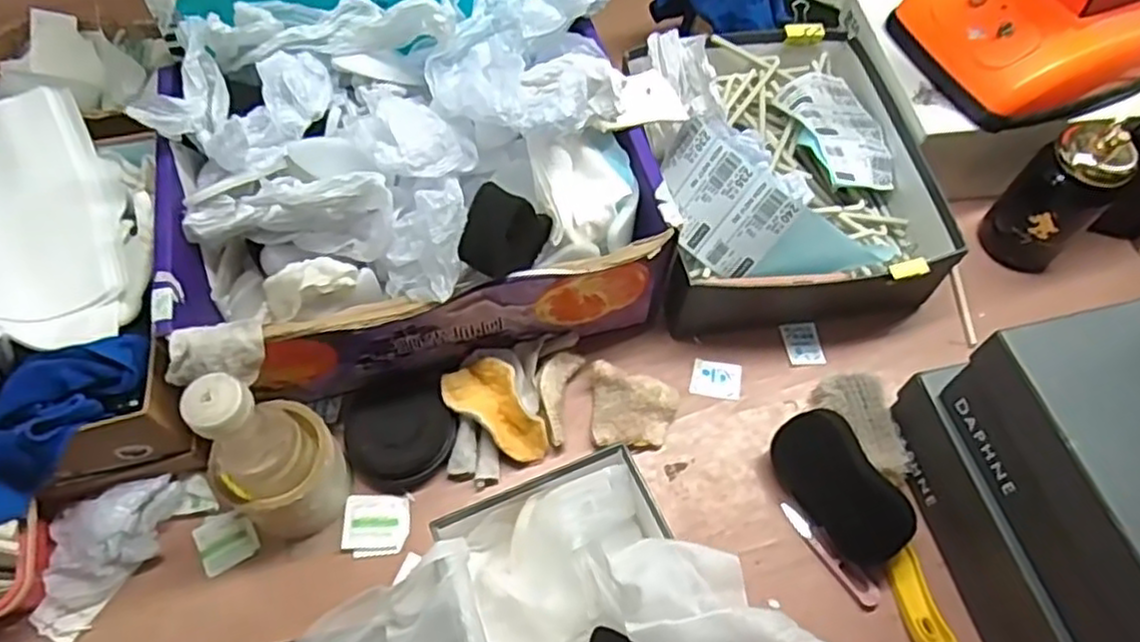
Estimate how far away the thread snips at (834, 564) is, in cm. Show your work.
Edges: (778, 504), (878, 604)
Real size ≈ 11.6 cm
Size in pixels = √((878 − 778)² + (604 − 504)²) = 141 px
Focal length ≈ 730 px
Depth = focal length × real size / size in pixels = 730 × 11.6 / 141 = 60.1 cm
